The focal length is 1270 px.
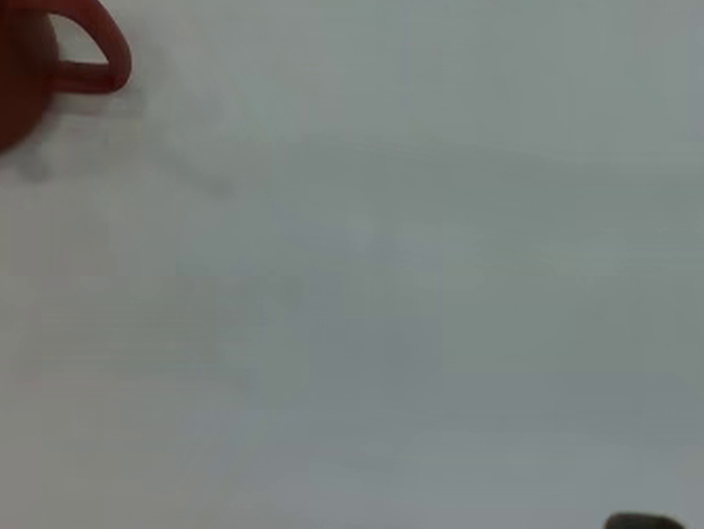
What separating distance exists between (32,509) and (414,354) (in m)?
0.16

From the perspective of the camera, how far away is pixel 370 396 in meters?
0.51

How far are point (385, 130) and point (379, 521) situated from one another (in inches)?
7.09

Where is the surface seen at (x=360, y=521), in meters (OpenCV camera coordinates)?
(0.003, 0.099, 0.489)

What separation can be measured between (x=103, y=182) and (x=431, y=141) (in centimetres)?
14.5

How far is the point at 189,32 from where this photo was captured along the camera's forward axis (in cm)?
60.1

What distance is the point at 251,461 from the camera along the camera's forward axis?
502 millimetres

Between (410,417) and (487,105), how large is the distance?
156mm

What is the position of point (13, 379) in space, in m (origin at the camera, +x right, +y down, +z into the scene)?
(-0.135, 0.046, 0.522)

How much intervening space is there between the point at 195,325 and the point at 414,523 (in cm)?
12.3

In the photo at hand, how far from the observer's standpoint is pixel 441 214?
55.1cm

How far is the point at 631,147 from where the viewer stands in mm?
565

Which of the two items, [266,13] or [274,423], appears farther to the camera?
[266,13]

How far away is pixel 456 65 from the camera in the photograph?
0.59m

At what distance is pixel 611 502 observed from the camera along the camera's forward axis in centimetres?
48.9

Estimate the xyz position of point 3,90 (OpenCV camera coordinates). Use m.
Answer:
(-0.146, -0.073, 0.547)

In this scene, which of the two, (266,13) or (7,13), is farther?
(266,13)

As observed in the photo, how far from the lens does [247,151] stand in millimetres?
570

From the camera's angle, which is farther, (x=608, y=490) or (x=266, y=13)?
(x=266, y=13)

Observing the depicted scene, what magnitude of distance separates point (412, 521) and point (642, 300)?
0.14m

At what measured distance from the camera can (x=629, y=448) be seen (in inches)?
19.63
